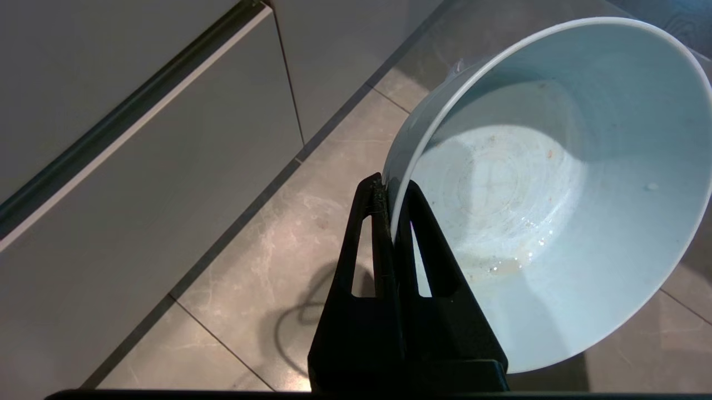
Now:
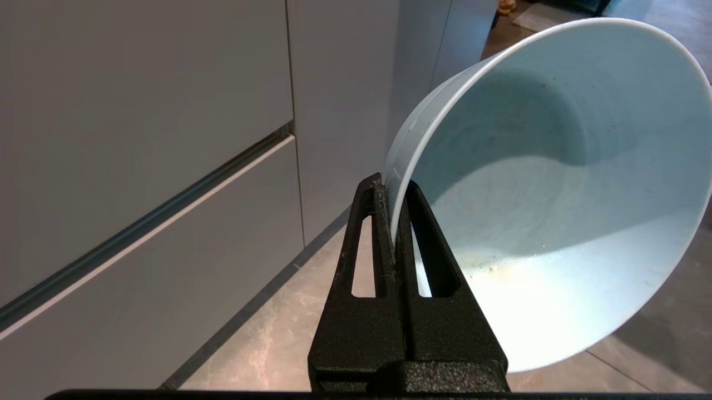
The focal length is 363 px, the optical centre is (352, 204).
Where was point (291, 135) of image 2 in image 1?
[268, 7]
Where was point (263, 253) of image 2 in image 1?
[250, 164]
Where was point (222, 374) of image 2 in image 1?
[225, 282]
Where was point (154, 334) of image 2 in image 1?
[129, 274]
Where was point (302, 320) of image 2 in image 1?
[306, 224]
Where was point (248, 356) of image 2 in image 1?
[250, 263]
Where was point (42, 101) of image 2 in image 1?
out of view
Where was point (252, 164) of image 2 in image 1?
[209, 61]
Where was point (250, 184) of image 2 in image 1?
[213, 91]
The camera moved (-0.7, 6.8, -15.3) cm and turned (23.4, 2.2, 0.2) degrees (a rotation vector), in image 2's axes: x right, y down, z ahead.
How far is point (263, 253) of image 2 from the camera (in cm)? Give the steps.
Match in image 1: (250, 164)
Lens distortion: small
Without the rotation = (250, 164) rotated by (-23.4, -2.2, -0.2) degrees = (230, 317)
Parallax in y = 317 − 253 = 64 px
Pixels from centre = 317 − 204 = 113 px
Depth = (focal length × move down − pixels from centre × move ahead) / parallax = (363 × 6.8 − 113 × (-15.3)) / 64 = (2468.4 − (-1728.9)) / 64 = 4197.3 / 64 = 65.6 cm
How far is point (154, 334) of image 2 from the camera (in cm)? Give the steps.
Match in image 1: (129, 274)
Lens distortion: small
Without the rotation = (129, 274) rotated by (-23.4, -2.2, -0.2) degrees = (64, 458)
Parallax in y = 458 − 334 = 124 px
Pixels from centre = 458 − 204 = 254 px
Depth = (focal length × move down − pixels from centre × move ahead) / parallax = (363 × 6.8 − 254 × (-15.3)) / 124 = (2468.4 − (-3886.2)) / 124 = 6354.6 / 124 = 51.2 cm
